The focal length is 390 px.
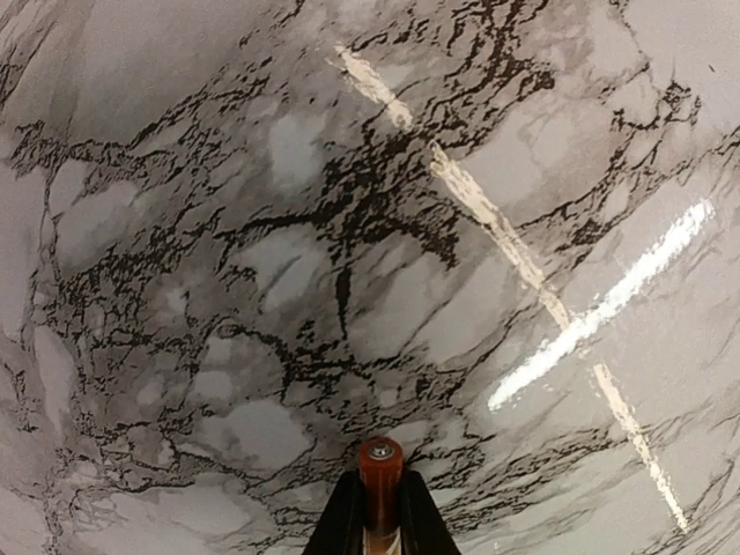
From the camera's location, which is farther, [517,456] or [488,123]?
[517,456]

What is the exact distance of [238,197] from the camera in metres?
0.07

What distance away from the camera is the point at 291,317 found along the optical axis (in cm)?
8.2

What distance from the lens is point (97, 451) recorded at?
0.321ft

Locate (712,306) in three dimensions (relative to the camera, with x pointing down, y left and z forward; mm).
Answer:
(6, -91, 79)

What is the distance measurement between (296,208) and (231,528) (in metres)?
0.10

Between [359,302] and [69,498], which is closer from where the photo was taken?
[359,302]

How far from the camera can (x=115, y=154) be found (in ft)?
0.24

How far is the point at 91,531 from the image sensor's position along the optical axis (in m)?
0.11

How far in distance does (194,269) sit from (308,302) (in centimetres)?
2.6

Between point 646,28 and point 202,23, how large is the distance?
0.10m

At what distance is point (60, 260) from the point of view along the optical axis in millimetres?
80

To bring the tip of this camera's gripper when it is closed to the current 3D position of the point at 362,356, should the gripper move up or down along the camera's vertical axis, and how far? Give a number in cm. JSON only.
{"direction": "up", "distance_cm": 3.8}

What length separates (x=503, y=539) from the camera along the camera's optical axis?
0.10 m

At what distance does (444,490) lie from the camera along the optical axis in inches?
3.75

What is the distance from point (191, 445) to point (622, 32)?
14.9 centimetres

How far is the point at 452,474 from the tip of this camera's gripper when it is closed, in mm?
19

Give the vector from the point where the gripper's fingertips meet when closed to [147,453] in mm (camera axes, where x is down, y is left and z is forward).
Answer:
(-3, 70, 3)

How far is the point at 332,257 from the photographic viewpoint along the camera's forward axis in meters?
0.08

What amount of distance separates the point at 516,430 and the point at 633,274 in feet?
0.15

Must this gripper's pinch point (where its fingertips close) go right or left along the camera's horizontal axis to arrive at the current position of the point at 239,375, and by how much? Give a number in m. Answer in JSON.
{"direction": "left", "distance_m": 0.033}

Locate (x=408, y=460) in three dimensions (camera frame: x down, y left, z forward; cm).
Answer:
(4.4, -0.8, 9.2)

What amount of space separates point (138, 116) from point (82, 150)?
0.02 metres

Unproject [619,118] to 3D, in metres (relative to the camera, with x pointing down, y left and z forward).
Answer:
(-0.036, -0.052, 0.067)
